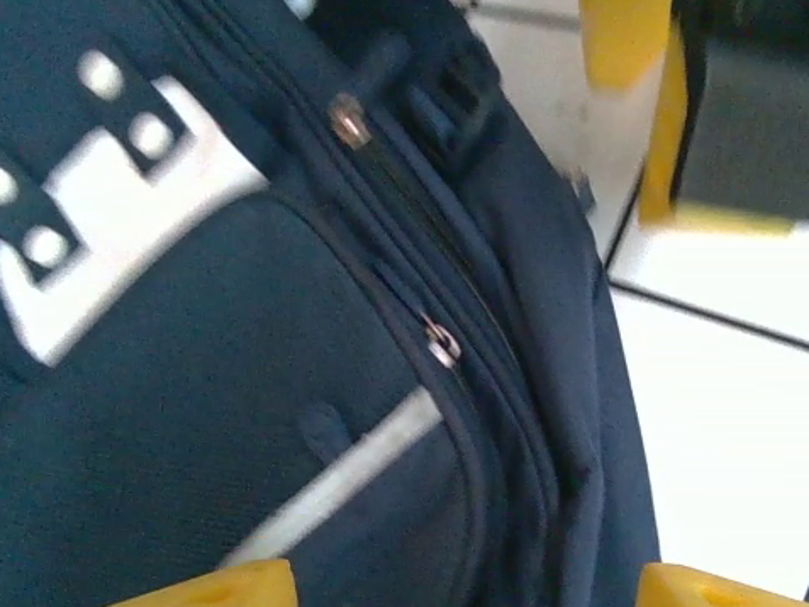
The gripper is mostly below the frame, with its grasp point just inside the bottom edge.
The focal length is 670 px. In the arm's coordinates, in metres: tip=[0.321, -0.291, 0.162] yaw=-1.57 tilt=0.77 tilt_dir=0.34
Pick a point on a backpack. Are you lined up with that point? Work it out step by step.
Backpack: pixel (223, 402)
Going straight down, the gripper lands at: (569, 566)
Error right in the image ~ -0.108 m
Error up in the image ~ 0.049 m
Image right, in the arm's axes = (cos(yaw), sin(yaw)) = (cos(-1.57), sin(-1.57)) = (0.001, -1.000)
Image up, in the arm's axes = (-sin(yaw), cos(yaw)) = (1.000, 0.001)
Move = error right * image right + error up * image up = -0.108 * (0.001, -1.000) + 0.049 * (1.000, 0.001) = (0.049, 0.108) m
Goal = tip + move = (0.321, -0.291) + (0.049, 0.108) = (0.370, -0.183) m
Distance to move = sqrt(0.049**2 + 0.108**2) = 0.119 m
Lined up (within 0.02 m)? 0.119 >= 0.02, so no
